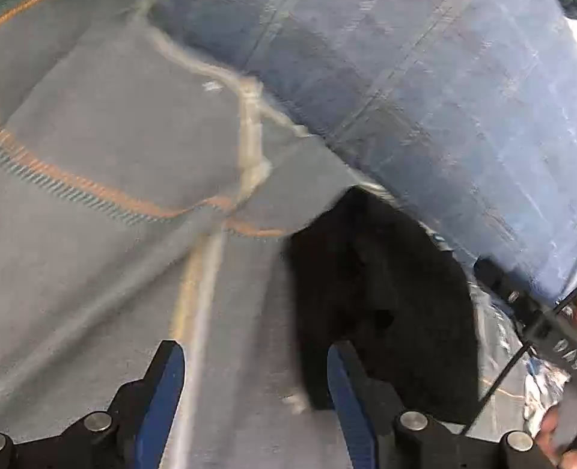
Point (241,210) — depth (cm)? 26.8 cm
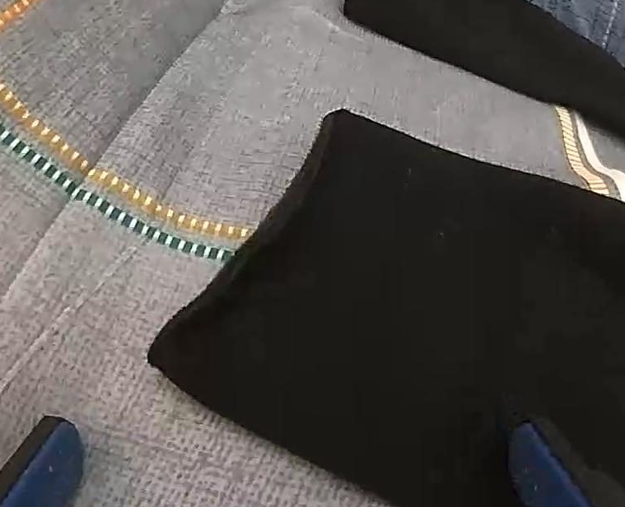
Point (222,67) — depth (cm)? 18.9 cm
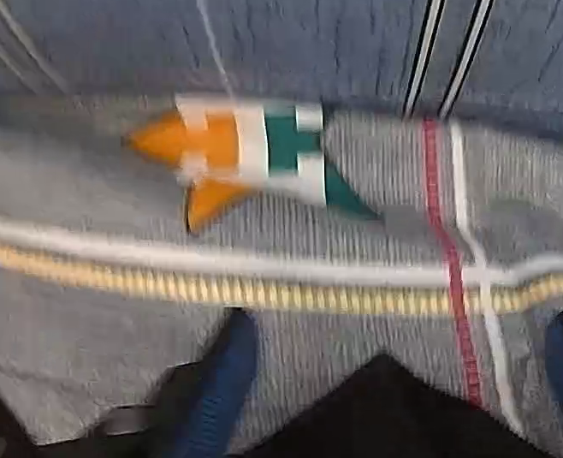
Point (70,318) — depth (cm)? 16.4 cm
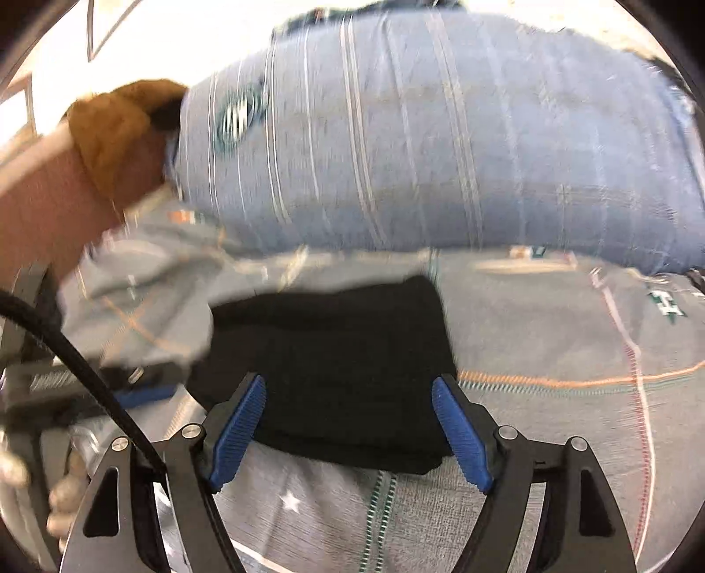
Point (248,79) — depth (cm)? 36.4 cm
